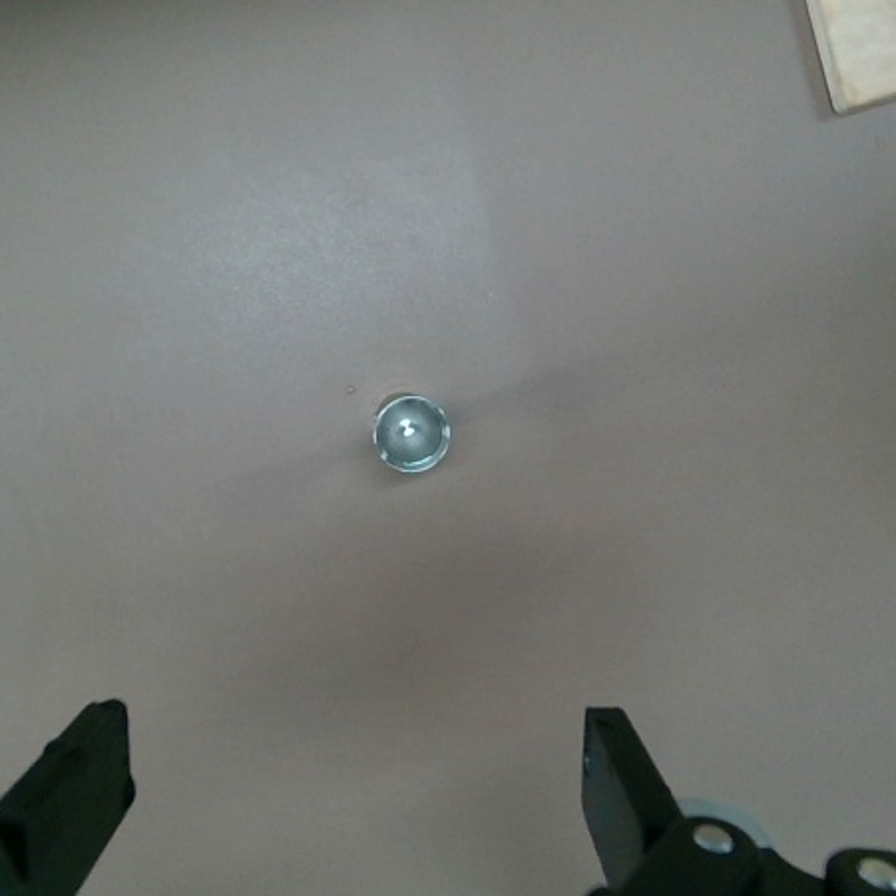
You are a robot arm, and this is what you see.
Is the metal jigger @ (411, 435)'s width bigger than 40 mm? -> yes
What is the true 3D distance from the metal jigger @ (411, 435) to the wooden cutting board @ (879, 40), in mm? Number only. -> 452
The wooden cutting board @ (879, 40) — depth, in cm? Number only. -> 56.4
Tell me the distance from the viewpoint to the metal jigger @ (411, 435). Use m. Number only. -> 0.582
